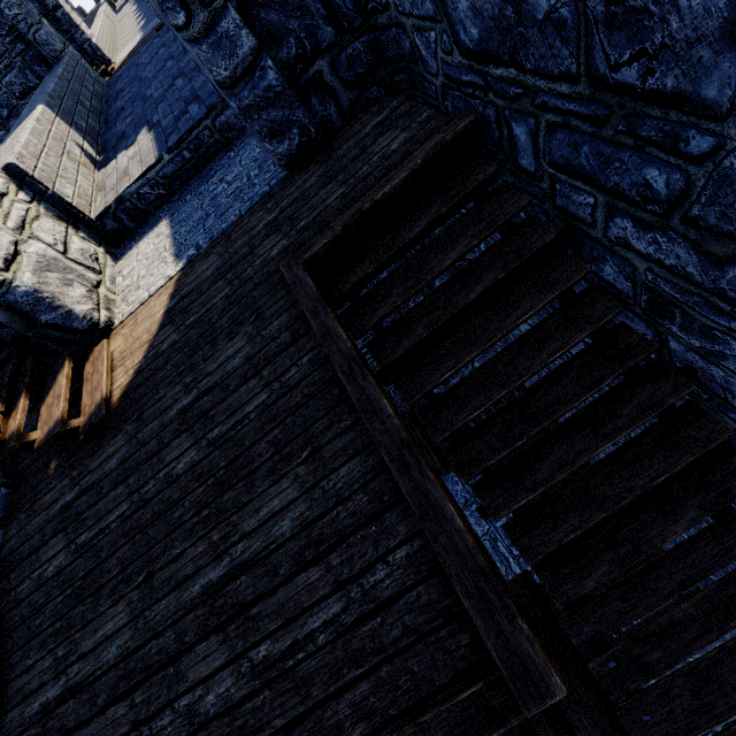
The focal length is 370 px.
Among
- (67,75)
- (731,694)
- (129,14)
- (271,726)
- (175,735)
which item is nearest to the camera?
(271,726)

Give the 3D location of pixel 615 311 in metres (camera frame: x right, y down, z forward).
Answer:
(1.92, -0.44, 2.86)

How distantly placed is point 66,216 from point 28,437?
3.44 m

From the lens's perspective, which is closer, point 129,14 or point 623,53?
point 623,53

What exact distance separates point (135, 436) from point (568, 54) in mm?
4227

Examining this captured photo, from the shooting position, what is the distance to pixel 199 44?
3.06m

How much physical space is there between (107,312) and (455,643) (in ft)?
16.8

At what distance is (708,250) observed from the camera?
6.95 ft

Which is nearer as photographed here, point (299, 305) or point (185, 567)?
point (185, 567)

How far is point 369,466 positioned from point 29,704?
9.72 ft

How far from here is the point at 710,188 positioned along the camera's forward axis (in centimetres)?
187

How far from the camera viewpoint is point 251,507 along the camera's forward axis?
7.89 feet

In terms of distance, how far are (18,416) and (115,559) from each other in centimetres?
188

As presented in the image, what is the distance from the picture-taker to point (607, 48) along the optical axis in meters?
1.85

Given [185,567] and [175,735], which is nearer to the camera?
[175,735]

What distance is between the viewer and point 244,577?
220cm

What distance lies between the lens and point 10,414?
3.61 m

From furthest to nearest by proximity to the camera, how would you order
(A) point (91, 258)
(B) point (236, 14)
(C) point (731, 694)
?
(A) point (91, 258)
(B) point (236, 14)
(C) point (731, 694)

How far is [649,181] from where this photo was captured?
2156mm

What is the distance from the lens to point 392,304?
10.4ft

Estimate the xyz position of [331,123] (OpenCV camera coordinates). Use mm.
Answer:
(-404, -2724, 4102)

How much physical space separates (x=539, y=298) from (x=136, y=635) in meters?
3.73

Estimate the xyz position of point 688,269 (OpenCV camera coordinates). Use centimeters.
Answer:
(204, -63, 234)
